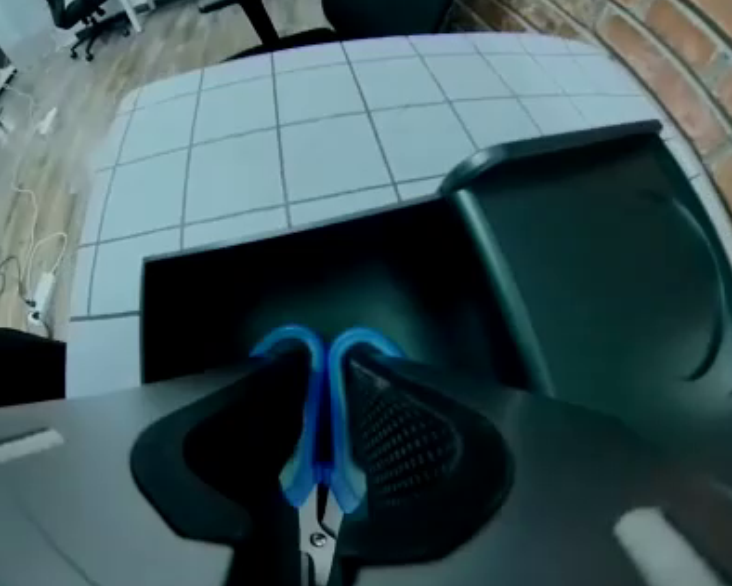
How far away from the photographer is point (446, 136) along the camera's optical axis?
0.173m

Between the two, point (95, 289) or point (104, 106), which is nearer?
point (95, 289)

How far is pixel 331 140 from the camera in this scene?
0.547 ft

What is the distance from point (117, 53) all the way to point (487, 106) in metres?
2.668

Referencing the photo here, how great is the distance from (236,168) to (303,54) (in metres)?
0.135

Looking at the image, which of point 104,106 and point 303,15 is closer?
point 104,106

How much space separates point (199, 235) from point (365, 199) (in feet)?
0.338

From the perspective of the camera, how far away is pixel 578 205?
0.089 m

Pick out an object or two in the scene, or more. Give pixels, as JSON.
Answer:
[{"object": "blue-handled scissors", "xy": [313, 454]}, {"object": "dark box", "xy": [214, 276]}]

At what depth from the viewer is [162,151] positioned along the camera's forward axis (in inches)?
6.14

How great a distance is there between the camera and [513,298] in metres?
0.082

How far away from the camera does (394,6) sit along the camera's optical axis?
0.398 m

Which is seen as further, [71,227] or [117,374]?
[71,227]

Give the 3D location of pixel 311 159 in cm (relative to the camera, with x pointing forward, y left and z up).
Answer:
(16.3, 3.4, 8.5)

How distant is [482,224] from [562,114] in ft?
0.697

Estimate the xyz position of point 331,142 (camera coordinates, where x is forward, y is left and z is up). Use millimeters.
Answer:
(166, 21, 99)

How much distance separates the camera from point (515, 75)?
196 mm

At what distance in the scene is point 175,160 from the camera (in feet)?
0.510
